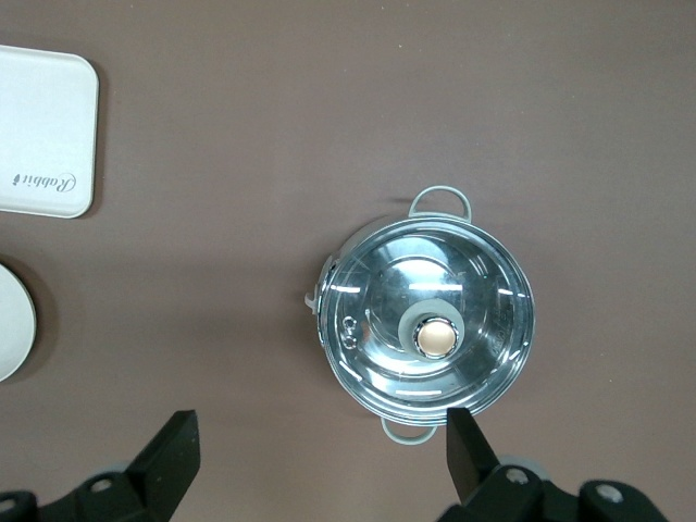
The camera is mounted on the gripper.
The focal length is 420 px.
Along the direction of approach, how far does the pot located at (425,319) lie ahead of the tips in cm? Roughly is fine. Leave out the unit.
27
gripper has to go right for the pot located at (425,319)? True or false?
true
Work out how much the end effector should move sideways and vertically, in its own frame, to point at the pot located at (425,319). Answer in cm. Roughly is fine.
9 right, 3 down
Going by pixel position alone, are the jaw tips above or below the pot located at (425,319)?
below
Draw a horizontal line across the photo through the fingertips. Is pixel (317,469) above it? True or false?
false
